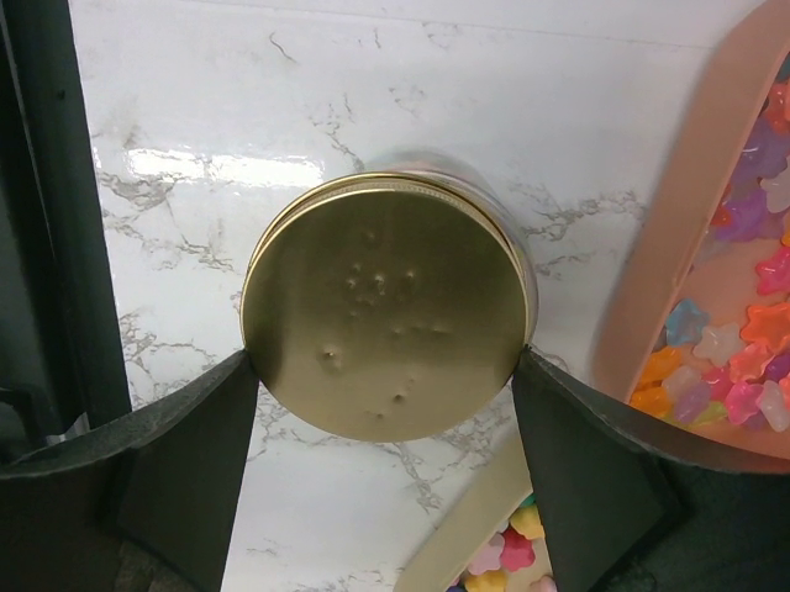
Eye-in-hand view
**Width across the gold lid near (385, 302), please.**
7.8cm

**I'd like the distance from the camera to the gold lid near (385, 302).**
13.1cm

